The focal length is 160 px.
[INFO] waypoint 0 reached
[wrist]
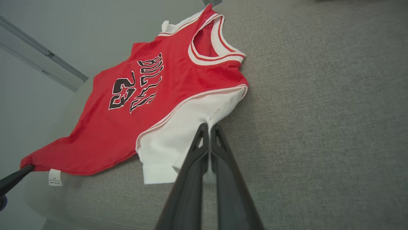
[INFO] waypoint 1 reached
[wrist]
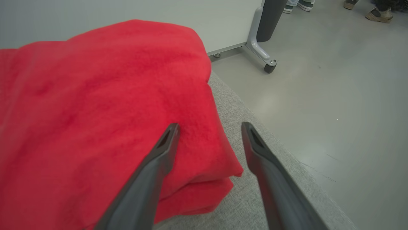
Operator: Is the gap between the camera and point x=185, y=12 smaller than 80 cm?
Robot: yes
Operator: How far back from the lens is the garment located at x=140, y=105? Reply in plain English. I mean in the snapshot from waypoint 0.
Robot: Roughly 27.6 cm from the viewpoint.
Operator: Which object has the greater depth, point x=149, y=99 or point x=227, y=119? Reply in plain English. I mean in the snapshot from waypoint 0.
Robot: Point x=149, y=99 is farther.
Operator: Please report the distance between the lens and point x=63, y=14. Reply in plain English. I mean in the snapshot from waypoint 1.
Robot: Close to 38.0 cm.
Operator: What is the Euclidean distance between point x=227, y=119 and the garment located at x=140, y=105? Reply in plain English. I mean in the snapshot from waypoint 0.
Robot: Around 16.7 cm.
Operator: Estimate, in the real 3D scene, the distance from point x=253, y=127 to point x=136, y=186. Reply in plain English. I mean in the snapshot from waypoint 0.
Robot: Somewhere around 18.3 cm.
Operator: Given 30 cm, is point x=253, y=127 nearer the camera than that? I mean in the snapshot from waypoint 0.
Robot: yes
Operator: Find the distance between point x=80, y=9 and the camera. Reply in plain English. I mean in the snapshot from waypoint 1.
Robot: It's roughly 39.1 cm from the lens.
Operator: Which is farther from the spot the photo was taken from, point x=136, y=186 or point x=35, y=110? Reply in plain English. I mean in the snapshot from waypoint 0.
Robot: Point x=35, y=110 is further.
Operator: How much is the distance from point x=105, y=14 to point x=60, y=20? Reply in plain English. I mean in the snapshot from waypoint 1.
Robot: They're about 11.1 cm apart.
